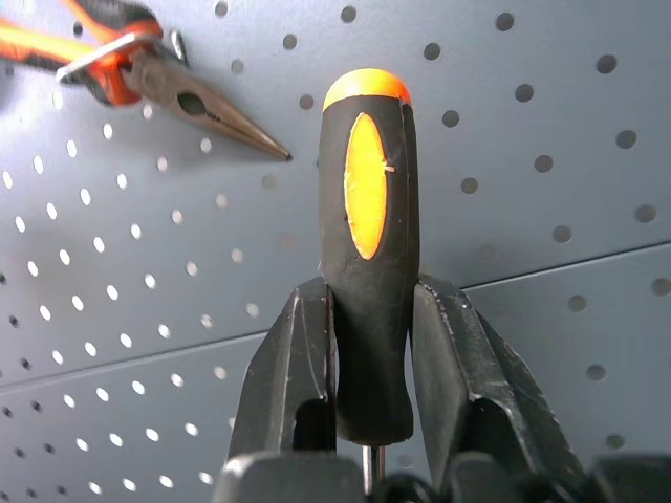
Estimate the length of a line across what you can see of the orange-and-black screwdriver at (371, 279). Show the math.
Physical span ≈ 2.0 cm
Edges: (325, 280), (416, 279)
Span in pixels = sqrt((416 - 325)^2 + (280 - 279)^2) = 91 px
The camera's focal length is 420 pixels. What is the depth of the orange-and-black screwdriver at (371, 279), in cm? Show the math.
Distance = focal length * physical span / span in pixels = 420 * 2.0 / 91 = 9.2 cm
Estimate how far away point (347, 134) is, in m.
0.09
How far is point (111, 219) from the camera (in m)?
0.20
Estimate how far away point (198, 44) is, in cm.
17.7
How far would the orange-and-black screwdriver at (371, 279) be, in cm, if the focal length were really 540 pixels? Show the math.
Distance = focal length * physical span / span in pixels = 540 * 2.0 / 91 = 11.9 cm
